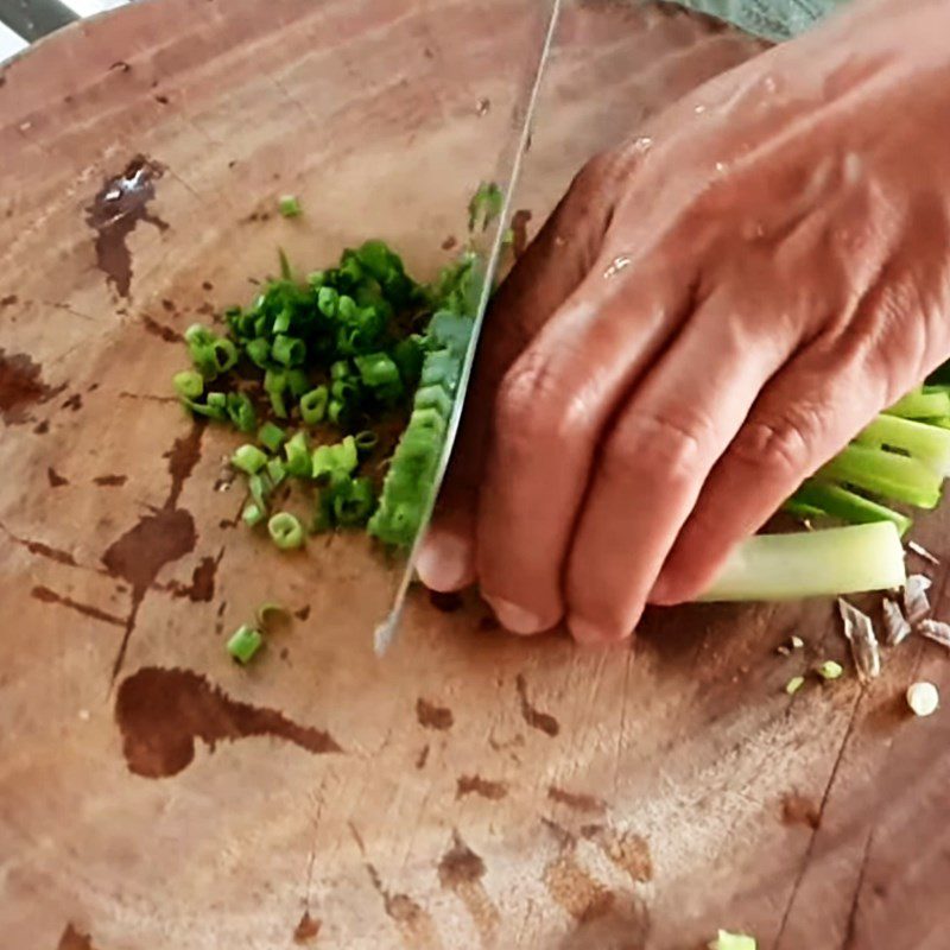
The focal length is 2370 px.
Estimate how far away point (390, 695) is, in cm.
43.6
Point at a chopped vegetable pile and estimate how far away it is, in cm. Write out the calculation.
Position in the image: (337, 391)
Edge pixels: (252, 526), (483, 188)
Size in the image = sqrt((483 - 252)^2 + (526 - 188)^2) = 409 px
Physical size: about 8.0 cm
Distance from the camera = focal length * physical size / size in the image = 2370 * 8.0 / 409 = 46.4 cm
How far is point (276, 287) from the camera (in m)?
0.47
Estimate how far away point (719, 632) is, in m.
0.45
